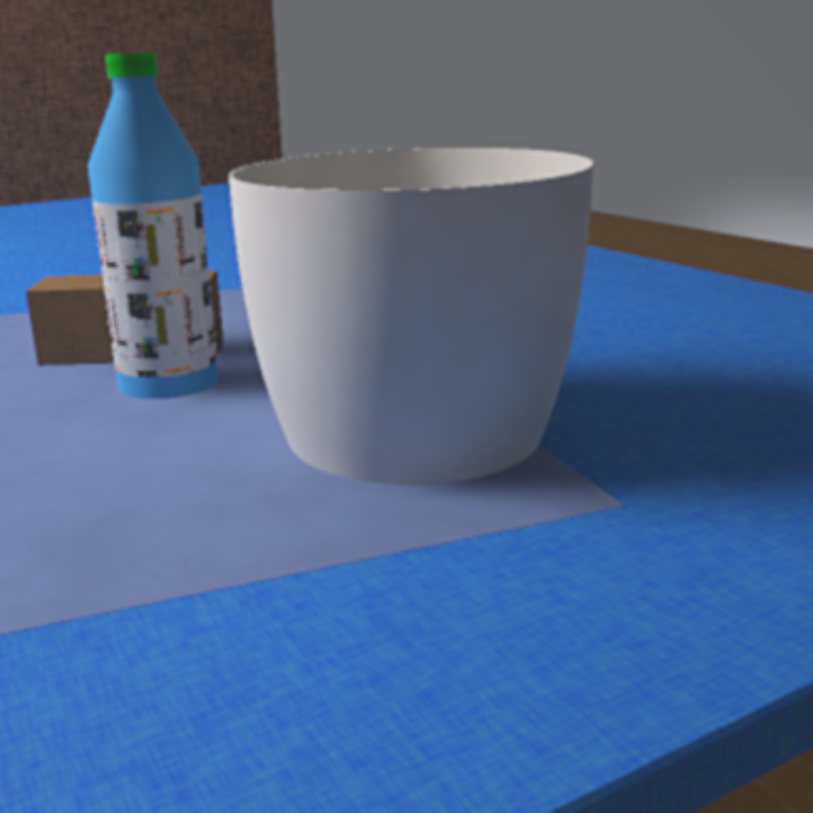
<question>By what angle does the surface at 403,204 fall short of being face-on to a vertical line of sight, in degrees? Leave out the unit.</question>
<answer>90</answer>
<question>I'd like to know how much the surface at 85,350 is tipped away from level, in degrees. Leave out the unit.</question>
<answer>90</answer>
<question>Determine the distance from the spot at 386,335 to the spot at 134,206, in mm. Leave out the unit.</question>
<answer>217</answer>
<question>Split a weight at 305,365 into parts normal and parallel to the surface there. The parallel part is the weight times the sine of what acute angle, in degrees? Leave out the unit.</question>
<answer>81</answer>
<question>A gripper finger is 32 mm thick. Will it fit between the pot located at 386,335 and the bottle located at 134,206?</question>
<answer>Yes</answer>
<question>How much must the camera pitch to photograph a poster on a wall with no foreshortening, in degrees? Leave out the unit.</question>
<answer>21</answer>
